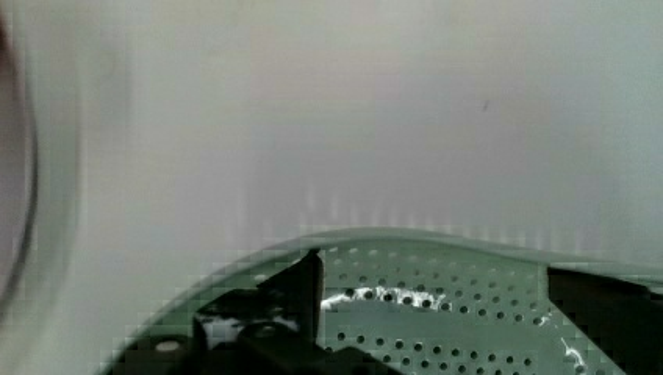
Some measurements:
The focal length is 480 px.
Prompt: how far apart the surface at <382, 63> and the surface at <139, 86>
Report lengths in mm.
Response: Around 99 mm.

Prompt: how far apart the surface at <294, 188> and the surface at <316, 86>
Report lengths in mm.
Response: Around 41 mm.

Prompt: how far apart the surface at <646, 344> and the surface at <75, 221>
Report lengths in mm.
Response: Around 202 mm.

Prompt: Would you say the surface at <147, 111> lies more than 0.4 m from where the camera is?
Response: No

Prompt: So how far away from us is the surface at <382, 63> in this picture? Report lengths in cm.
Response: Its depth is about 18.7 cm.

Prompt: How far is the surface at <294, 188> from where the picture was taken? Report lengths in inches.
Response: 7.5 in or so.

